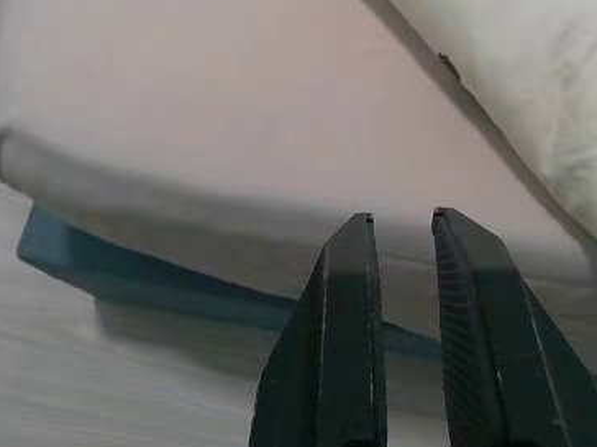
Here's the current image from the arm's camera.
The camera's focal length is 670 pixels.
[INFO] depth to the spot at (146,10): 363 mm
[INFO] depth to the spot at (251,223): 353 mm
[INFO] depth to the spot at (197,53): 355 mm
